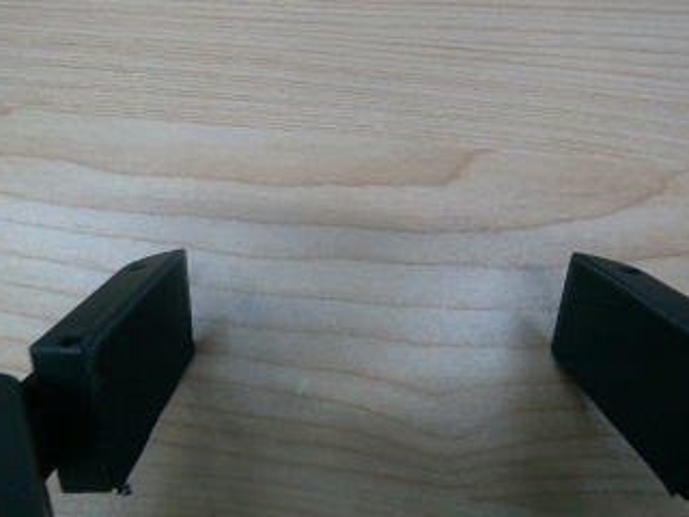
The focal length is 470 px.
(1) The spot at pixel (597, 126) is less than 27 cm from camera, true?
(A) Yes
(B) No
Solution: A
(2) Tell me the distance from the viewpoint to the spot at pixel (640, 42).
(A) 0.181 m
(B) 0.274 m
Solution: A
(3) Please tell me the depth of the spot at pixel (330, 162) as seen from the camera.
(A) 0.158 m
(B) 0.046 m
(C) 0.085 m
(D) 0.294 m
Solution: A
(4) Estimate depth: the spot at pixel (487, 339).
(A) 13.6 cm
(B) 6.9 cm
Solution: A
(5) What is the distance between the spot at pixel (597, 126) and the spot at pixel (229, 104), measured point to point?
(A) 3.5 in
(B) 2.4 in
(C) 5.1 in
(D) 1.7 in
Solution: C
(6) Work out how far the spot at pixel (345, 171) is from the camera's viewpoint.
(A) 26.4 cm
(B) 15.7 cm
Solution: B
